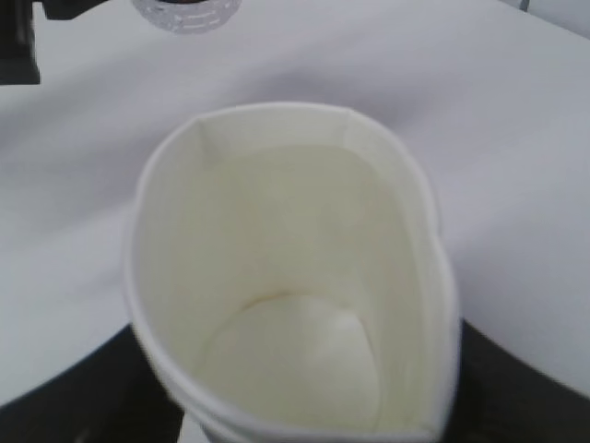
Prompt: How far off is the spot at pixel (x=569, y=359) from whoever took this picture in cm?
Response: The spot at pixel (x=569, y=359) has a depth from the camera of 19.2 cm.

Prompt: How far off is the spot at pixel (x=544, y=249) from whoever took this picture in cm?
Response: The spot at pixel (x=544, y=249) has a depth from the camera of 22.9 cm.

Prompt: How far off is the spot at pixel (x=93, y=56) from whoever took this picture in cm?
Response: The spot at pixel (x=93, y=56) has a depth from the camera of 45.8 cm.

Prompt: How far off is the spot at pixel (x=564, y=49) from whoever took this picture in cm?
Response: The spot at pixel (x=564, y=49) has a depth from the camera of 34.0 cm.

